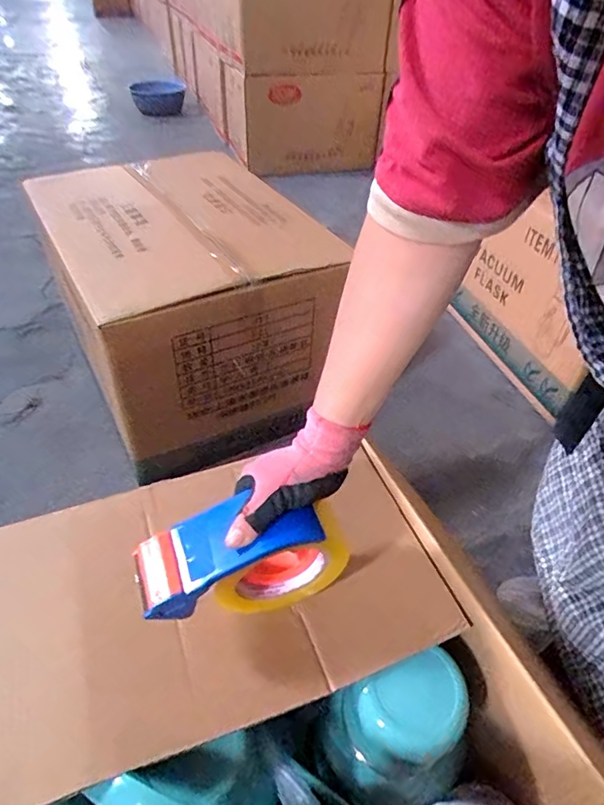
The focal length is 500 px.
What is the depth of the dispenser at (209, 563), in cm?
42.8
